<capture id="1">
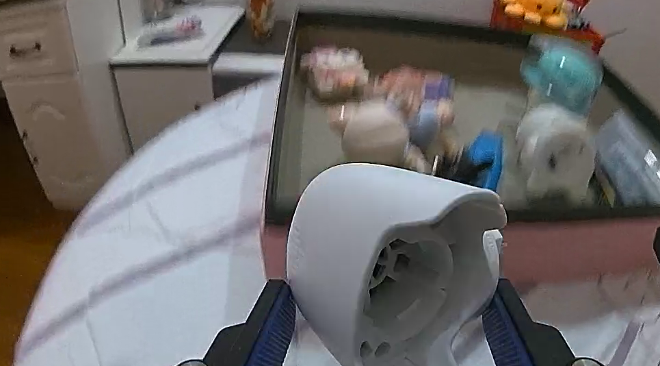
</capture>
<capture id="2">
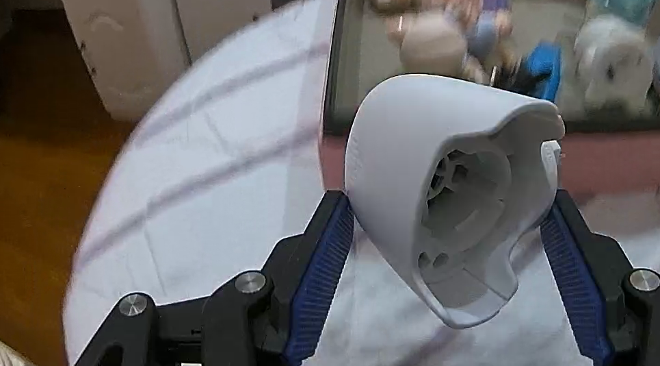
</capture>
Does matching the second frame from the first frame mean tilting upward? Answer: no
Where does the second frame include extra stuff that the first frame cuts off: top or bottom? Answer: bottom
